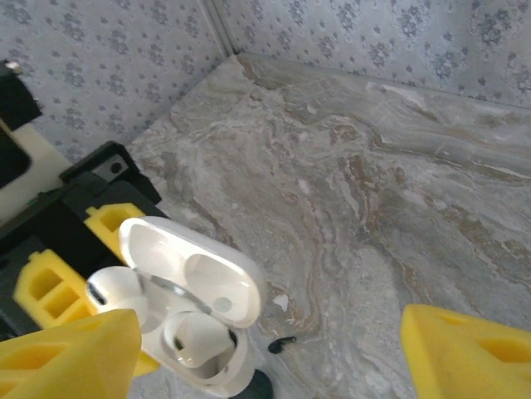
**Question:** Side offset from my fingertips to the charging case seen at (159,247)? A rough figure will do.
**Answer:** 4cm to the left or so.

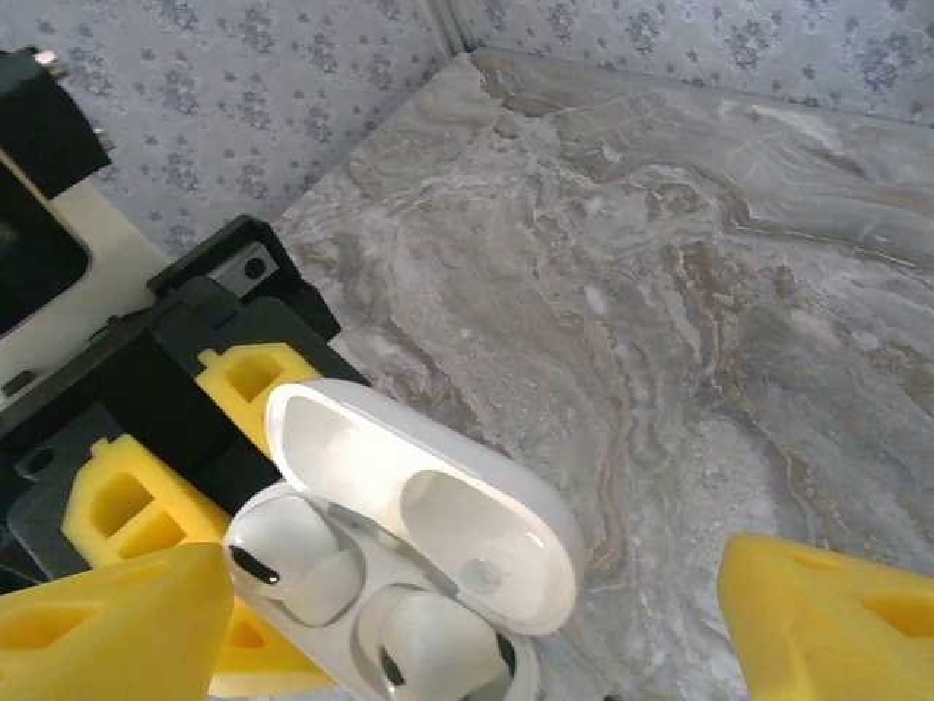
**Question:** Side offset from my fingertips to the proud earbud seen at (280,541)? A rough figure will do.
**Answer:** 3cm to the left or so.

